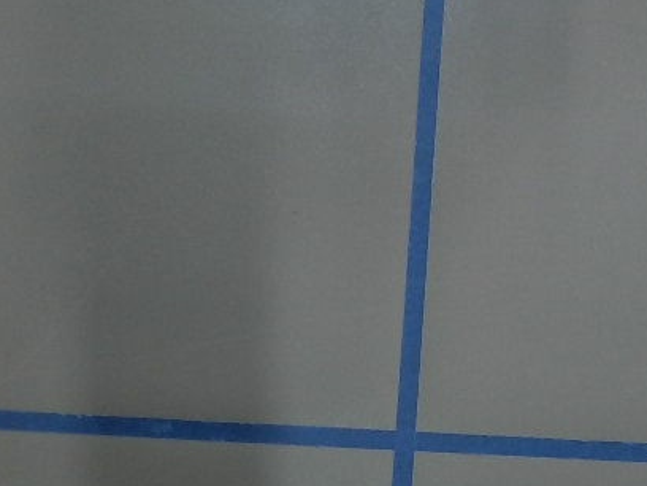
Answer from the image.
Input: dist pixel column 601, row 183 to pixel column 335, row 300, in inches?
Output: 5.8
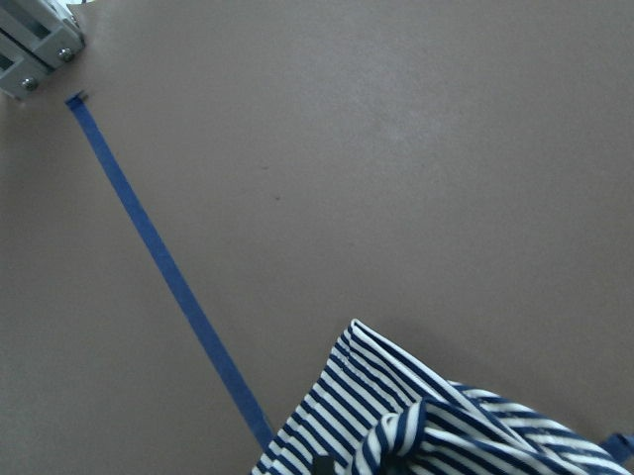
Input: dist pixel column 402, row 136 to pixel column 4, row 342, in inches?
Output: 10.6
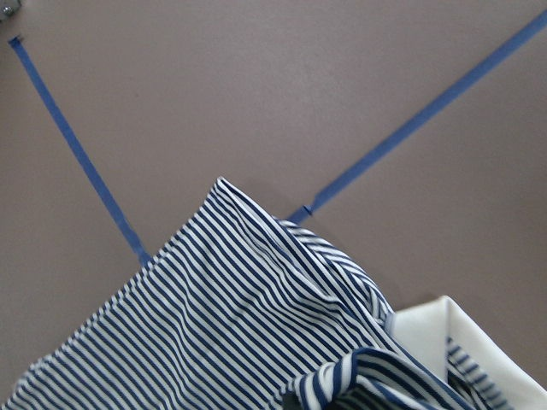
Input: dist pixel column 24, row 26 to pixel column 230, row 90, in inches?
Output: 10.3
